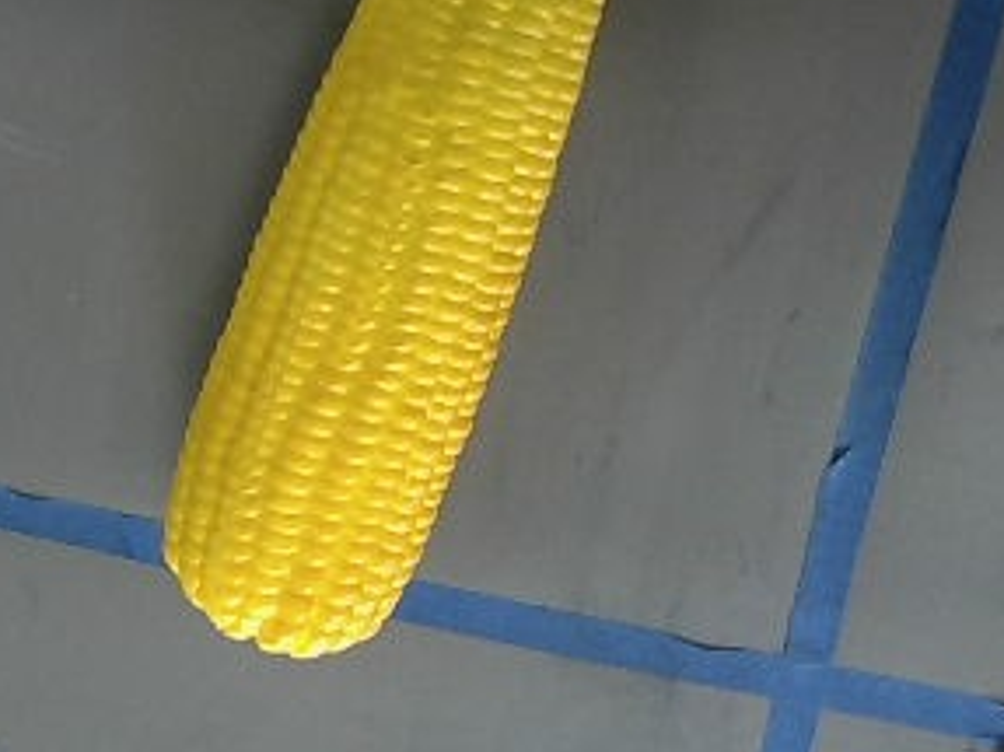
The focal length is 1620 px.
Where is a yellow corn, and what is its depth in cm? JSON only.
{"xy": [351, 369], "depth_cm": 29.1}
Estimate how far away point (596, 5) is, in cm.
29.0
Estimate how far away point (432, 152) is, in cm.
28.4
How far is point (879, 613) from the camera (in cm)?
33.4
